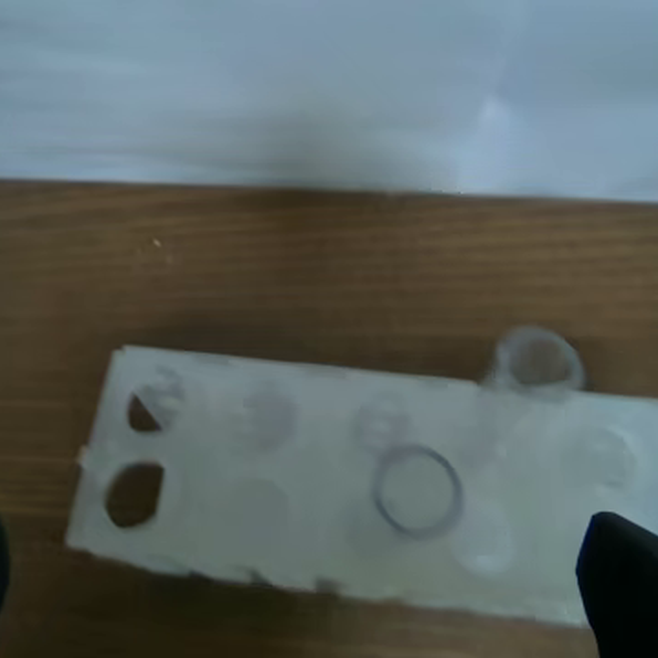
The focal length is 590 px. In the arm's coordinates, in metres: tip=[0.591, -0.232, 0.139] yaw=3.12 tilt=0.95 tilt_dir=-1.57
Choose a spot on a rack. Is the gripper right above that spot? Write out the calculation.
Rack: pixel (302, 527)
Spot straight below the gripper: (295, 580)
Offset right in the image ≈ 0.002 m
Offset up in the image ≈ 0.013 m
Image right, in the arm's axes = (cos(yaw), sin(yaw)) = (cos(3.12), sin(3.12)) = (-1.000, 0.022)
Image up, in the arm's axes = (-sin(yaw), cos(yaw)) = (-0.022, -1.000)
Move = offset right * image right + offset up * image up = 0.002 * (-1.000, 0.022) + 0.013 * (-0.022, -1.000) = (-0.002, -0.013) m
Target = tip + move = (0.591, -0.232) + (-0.002, -0.013) = (0.589, -0.245) m
Length of the move = sqrt((-0.002)^2 + (-0.013)^2) = 0.013 m
Lined up (within 0.02 m)? 0.013 < 0.02, so yes
